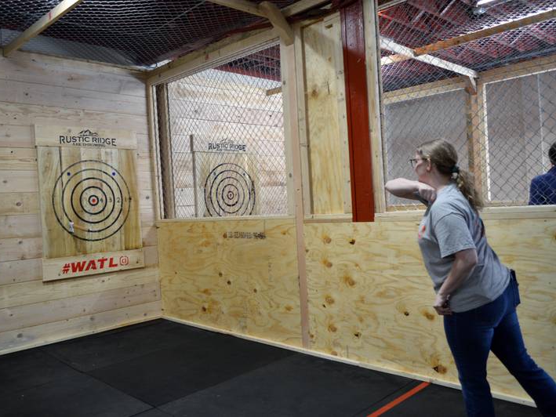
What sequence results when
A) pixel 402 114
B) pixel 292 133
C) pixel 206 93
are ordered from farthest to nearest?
1. pixel 402 114
2. pixel 206 93
3. pixel 292 133

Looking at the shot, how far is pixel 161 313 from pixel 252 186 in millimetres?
1513

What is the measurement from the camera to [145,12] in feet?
11.3

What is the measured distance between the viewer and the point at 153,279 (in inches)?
179

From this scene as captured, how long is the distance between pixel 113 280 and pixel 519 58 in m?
4.31

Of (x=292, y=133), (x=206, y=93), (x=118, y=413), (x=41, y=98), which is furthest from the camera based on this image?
(x=206, y=93)

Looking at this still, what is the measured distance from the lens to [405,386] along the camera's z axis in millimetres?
2694

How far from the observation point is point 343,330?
10.3 ft

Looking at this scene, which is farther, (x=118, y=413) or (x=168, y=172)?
(x=168, y=172)

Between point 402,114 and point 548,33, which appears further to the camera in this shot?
point 402,114

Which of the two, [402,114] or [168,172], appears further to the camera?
[402,114]

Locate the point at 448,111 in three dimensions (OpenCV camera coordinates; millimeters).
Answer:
(1935, -1097, 5719)

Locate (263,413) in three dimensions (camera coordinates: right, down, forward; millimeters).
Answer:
(-70, 1007, 2462)

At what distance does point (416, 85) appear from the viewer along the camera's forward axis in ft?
17.5

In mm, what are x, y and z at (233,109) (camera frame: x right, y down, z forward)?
(-450, -998, 5035)

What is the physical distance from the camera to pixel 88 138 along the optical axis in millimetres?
4173

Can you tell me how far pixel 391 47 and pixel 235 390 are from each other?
2.85m

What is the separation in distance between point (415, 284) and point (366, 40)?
1.42 metres

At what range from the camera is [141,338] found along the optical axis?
3933 millimetres

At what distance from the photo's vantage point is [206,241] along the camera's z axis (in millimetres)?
4079

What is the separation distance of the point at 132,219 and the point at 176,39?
1576mm

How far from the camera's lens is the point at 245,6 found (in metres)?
3.11

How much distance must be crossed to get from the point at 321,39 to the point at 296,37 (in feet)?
0.72
